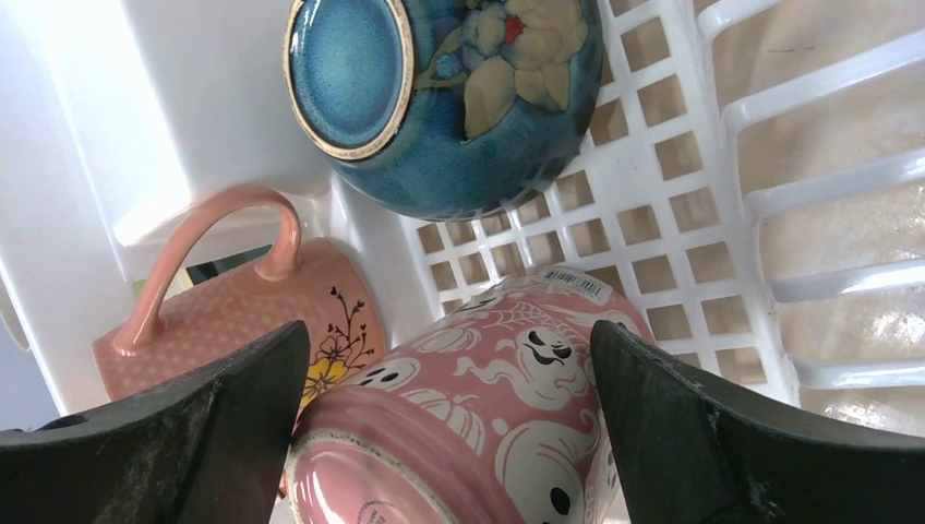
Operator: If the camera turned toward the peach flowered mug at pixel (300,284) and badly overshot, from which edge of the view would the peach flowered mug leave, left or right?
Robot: right
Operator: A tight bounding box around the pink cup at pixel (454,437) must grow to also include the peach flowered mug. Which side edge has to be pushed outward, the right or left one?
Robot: left
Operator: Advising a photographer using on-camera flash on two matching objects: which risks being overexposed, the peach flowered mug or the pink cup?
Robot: the pink cup
